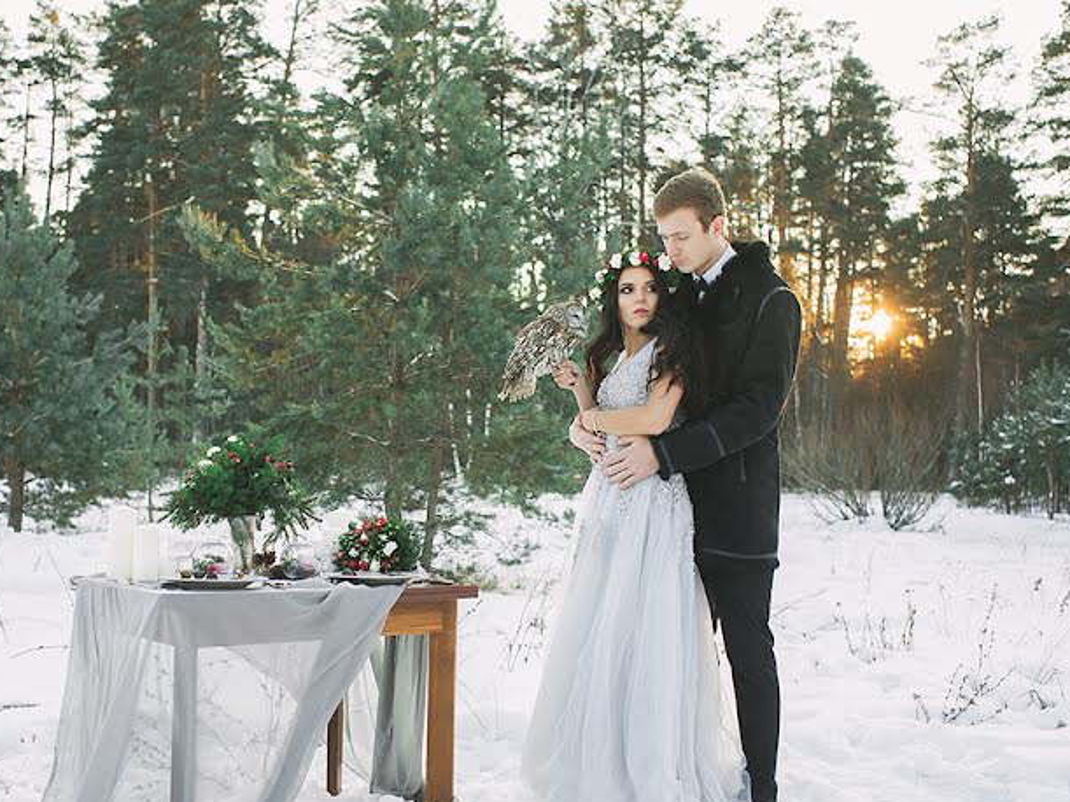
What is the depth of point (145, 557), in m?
2.735
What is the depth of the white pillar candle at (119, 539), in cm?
277.3
